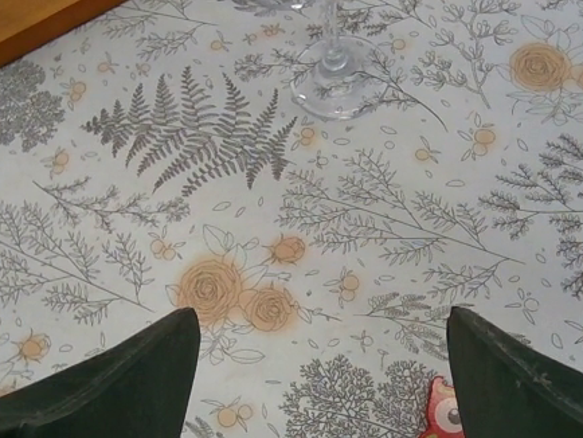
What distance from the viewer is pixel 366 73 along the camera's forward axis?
0.37m

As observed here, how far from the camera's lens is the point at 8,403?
3.27 inches

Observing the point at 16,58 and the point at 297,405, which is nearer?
the point at 297,405

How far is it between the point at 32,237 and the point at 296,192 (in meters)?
0.18

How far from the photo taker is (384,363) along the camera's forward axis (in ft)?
0.97

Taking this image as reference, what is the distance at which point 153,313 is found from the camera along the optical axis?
33.3 cm

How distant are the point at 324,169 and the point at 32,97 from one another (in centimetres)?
23.5

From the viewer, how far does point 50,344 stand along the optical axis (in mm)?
338

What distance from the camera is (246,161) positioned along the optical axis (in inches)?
14.29

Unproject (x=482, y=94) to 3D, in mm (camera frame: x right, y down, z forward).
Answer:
(128, -83, 351)

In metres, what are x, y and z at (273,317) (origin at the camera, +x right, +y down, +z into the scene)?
(-0.011, 0.060, 0.319)

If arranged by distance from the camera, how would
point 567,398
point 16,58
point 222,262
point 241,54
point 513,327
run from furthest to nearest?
point 16,58, point 241,54, point 222,262, point 513,327, point 567,398

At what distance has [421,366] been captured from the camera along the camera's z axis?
11.50 inches

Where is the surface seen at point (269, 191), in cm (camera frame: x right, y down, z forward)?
(-1.4, -1.8, 35.1)

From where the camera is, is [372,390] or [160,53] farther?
[160,53]

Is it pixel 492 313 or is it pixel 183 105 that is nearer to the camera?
pixel 492 313

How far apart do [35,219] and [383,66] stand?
263 mm

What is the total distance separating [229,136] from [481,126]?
0.558ft

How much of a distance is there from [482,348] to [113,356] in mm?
78

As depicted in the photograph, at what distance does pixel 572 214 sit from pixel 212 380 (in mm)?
239

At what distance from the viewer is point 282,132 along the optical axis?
36.7 cm

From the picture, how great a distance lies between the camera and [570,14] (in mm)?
363

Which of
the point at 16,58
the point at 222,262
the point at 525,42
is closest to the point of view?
the point at 222,262
